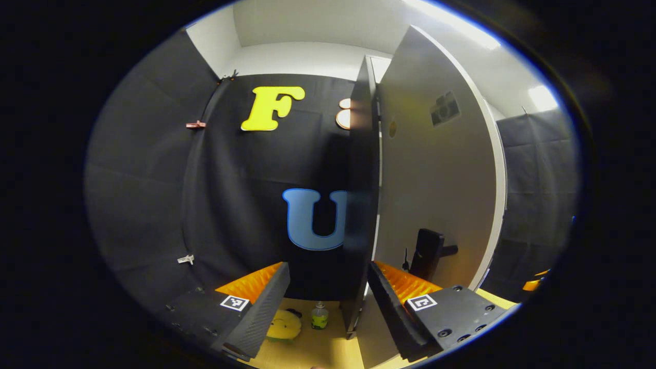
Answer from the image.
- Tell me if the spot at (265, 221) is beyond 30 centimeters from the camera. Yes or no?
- yes
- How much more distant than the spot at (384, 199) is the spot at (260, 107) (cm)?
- The spot at (260, 107) sits 34.2 centimeters further back.
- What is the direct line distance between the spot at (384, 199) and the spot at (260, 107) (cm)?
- They're about 72.2 centimeters apart.
